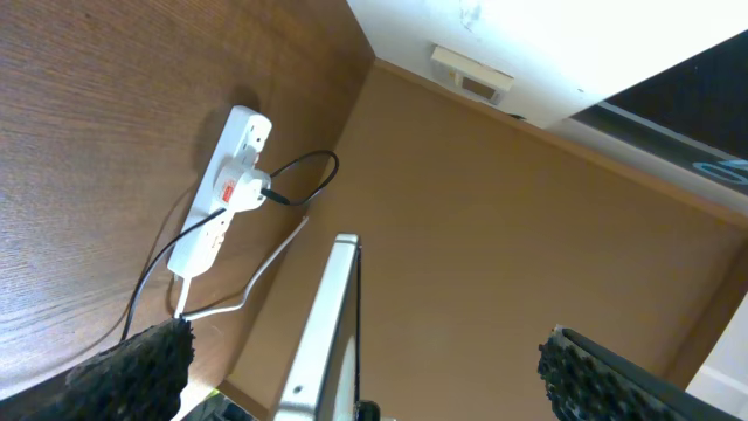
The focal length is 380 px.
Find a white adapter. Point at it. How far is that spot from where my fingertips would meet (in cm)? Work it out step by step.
Where the fingertips would meet: at (370, 345), depth ≈ 9.5 cm
White adapter: at (231, 183), depth ≈ 39.4 cm
Forward = object depth - fingertip depth = 39.4 - 9.5 = 29.9 cm
Right of the fingertips ≈ -14.7 cm
Down from the fingertips ≈ -6.3 cm
Distance = √(forward² + right² + down²) = √(29.9² + (-14.7)² + (-6.3)²) = 33.9 cm
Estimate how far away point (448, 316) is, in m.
0.763
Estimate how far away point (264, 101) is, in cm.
46.1
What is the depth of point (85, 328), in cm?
35.6
